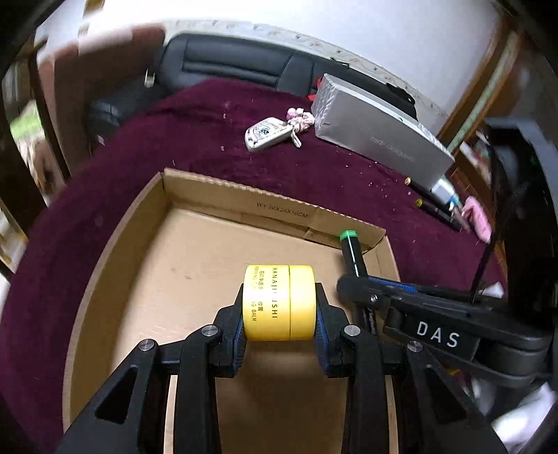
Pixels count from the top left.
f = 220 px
(1) Tell me which of pixel column 387, row 267 and pixel column 110, row 342 is more distant from the lens.
[A] pixel column 387, row 267
[B] pixel column 110, row 342
Solution: [A]
(2) Which one is more distant from the lens: pixel column 348, row 58 or pixel column 225, row 168?
[A] pixel column 225, row 168
[B] pixel column 348, row 58
Solution: [B]
(3) What depth would a depth sensor at the camera report for pixel column 208, row 262?
[A] 3.8 inches
[B] 6.0 inches
Solution: [B]
(4) What's the distance from my viewpoint to pixel column 108, row 163?
[A] 6.6 inches
[B] 4.2 inches
Solution: [A]
(5) How far away does pixel column 250, row 219 sit from the point where this was shot?
[A] 11.2 inches
[B] 6.9 inches
[C] 18.0 inches
[D] 4.3 inches
Solution: [B]
